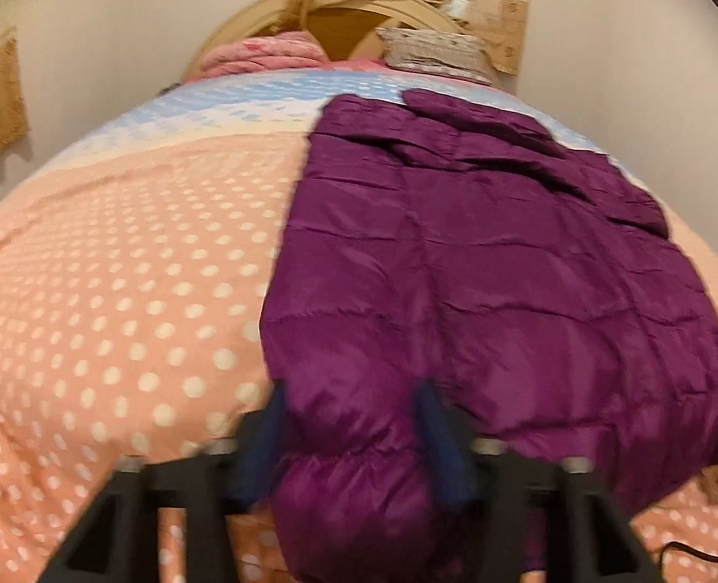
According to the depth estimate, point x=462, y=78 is 1.15 m from the camera.
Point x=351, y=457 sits 0.09 m from the camera.
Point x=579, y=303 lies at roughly 0.13 m from the camera.
